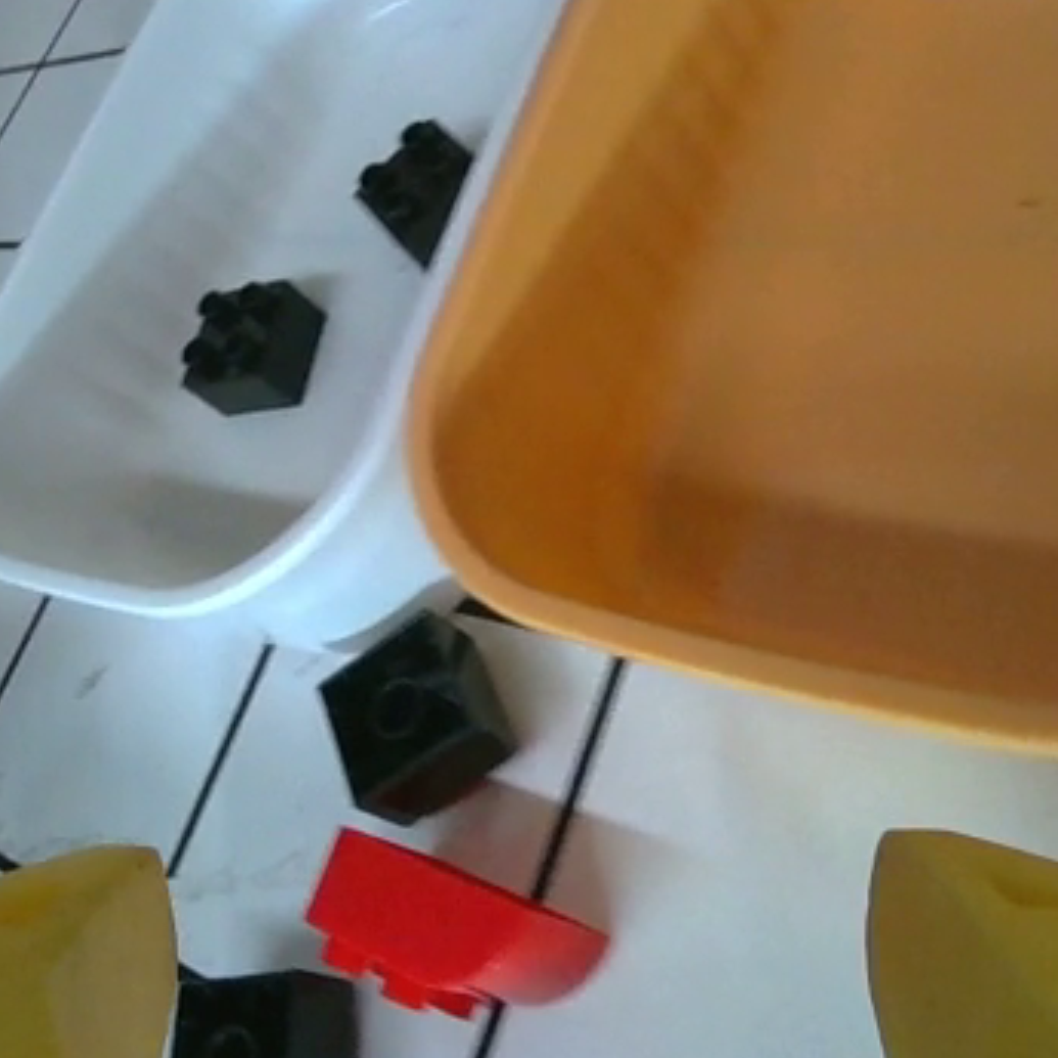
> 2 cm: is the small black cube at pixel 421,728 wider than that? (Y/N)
Y
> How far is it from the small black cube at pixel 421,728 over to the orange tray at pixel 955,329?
13.5 cm
